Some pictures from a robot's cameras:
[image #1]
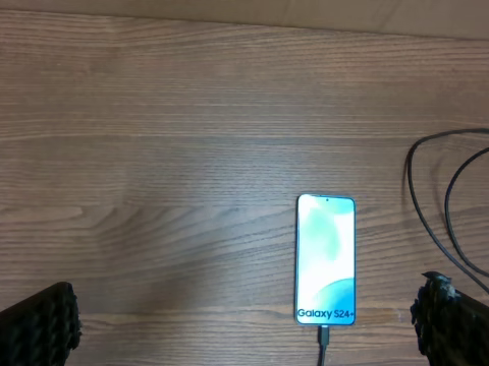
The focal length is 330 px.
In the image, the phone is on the right.
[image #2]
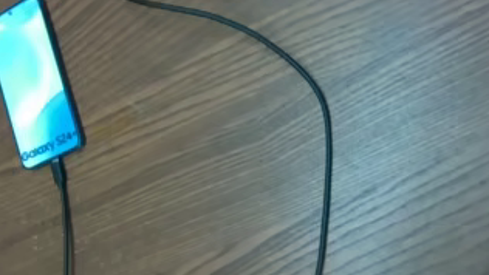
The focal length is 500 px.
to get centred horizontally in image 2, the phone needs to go right.
